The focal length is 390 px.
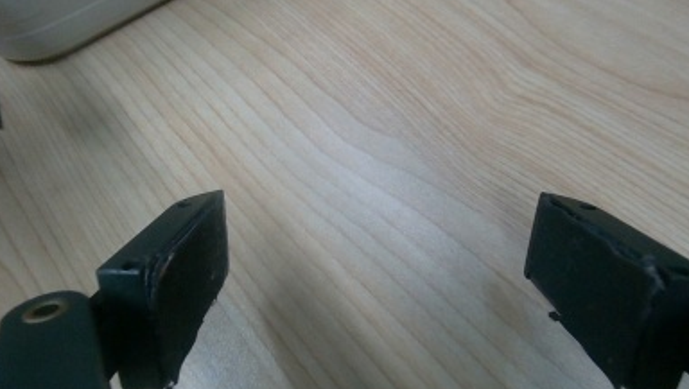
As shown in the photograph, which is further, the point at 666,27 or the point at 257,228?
the point at 666,27

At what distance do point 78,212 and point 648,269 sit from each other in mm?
158

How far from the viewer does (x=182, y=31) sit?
0.579 ft

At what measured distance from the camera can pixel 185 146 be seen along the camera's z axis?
0.144m

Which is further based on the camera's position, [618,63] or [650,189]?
[618,63]

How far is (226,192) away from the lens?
0.133 meters

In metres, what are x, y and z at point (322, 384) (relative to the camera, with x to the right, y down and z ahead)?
(-0.006, 0.050, 0.102)

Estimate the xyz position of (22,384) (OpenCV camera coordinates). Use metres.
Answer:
(-0.037, 0.022, 0.044)

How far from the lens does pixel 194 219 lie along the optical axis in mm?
75

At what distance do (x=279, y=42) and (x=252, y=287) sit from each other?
10.8cm

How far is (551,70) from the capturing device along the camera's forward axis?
15.1 centimetres

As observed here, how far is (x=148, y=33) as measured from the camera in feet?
0.582

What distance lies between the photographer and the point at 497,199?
0.126m

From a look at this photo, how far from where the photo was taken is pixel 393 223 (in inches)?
4.87

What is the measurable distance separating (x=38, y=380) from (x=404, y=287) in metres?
0.088

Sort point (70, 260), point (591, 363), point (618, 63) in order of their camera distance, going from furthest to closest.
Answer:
point (618, 63) > point (70, 260) > point (591, 363)

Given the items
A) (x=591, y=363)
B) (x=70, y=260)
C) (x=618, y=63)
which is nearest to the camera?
(x=591, y=363)

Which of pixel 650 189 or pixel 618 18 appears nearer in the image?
pixel 650 189

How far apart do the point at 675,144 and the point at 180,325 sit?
15.9 centimetres

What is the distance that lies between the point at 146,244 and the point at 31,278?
0.089 meters

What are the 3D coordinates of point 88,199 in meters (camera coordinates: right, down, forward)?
(-0.090, 0.002, 0.135)

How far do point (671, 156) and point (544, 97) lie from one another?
0.145ft

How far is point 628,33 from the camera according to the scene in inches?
6.26
